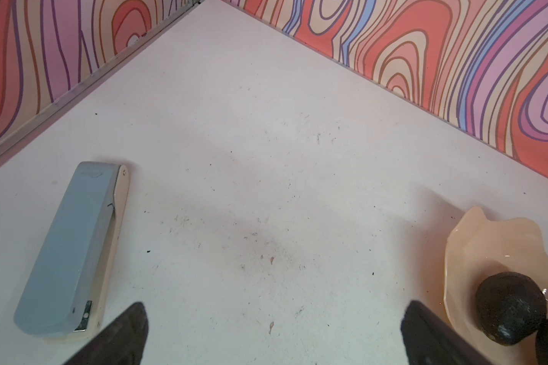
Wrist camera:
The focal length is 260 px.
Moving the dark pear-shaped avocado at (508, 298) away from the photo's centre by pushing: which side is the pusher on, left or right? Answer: left
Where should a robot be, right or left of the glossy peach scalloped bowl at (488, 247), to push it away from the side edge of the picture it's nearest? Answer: right
